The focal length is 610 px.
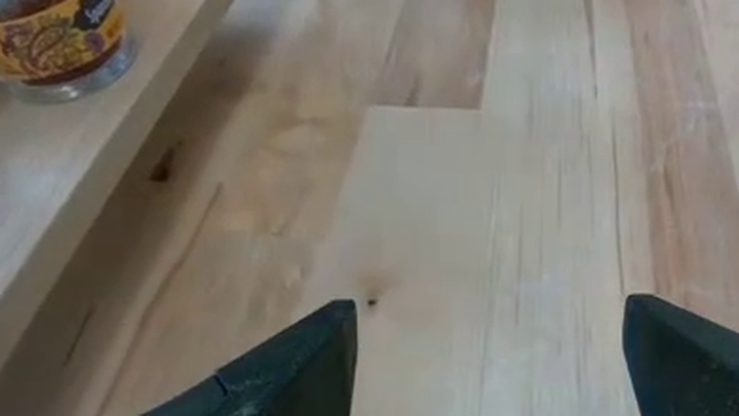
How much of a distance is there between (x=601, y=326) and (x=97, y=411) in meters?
0.14

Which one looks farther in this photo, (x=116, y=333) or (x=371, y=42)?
(x=371, y=42)

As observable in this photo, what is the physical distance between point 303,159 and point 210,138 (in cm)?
4.1

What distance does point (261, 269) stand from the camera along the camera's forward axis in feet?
0.64

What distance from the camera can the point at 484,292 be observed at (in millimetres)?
178

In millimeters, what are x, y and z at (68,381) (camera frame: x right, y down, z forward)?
(-85, 49, 180)

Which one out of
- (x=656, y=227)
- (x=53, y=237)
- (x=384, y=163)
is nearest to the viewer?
(x=53, y=237)

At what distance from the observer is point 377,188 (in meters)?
0.21

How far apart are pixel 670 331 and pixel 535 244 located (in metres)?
0.10

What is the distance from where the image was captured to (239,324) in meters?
0.18

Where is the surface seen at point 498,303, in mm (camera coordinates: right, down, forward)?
(37, 28, 174)

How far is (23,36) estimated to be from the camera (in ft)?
0.58

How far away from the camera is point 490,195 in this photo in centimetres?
20.2

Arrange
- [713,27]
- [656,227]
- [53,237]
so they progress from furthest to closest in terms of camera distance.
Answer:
[713,27]
[656,227]
[53,237]

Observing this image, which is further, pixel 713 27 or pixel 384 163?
pixel 713 27

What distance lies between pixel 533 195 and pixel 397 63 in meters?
0.09

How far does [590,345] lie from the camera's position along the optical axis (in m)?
0.16

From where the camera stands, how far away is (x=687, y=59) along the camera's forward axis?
0.23 m

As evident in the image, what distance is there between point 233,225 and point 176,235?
0.02m

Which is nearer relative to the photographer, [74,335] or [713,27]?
[74,335]

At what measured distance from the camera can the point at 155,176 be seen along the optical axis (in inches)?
9.16

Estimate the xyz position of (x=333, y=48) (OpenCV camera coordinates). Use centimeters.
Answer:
(-1.5, -7.0, 27.3)

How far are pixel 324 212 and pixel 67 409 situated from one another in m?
0.09
